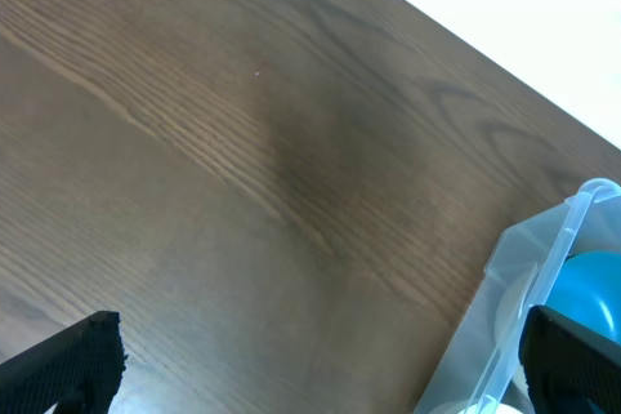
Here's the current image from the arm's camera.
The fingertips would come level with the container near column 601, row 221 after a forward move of 0.278 m.
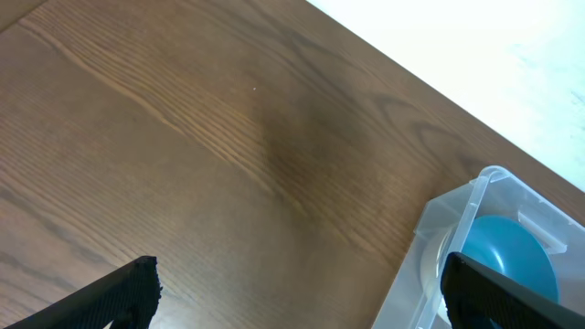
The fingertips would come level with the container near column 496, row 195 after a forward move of 0.279 m.
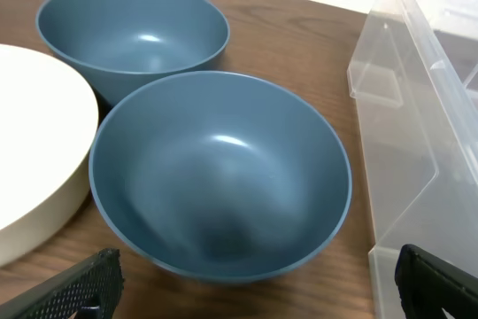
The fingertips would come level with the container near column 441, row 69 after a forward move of 0.105 m.
